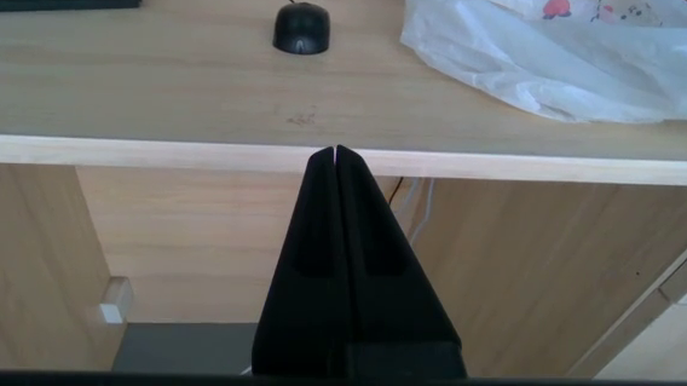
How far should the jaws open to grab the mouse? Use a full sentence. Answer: From the image, the width of the mouse is estimated at 4.8 cm.
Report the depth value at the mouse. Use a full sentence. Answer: The mouse sits 33.8 cm from the camera.
